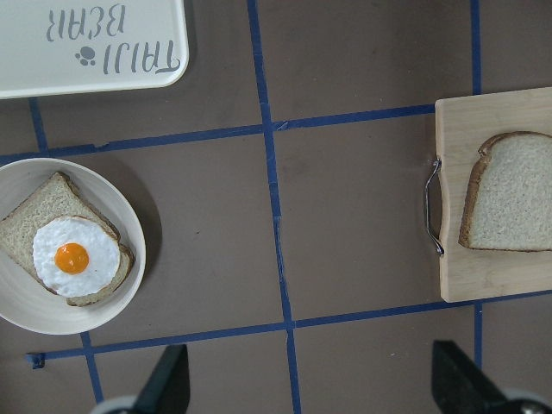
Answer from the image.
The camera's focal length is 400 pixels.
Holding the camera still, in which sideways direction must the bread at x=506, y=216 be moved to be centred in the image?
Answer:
left
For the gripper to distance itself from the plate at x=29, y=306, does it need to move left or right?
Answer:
right
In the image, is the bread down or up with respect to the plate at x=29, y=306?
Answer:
up
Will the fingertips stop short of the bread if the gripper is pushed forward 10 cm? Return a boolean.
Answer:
true
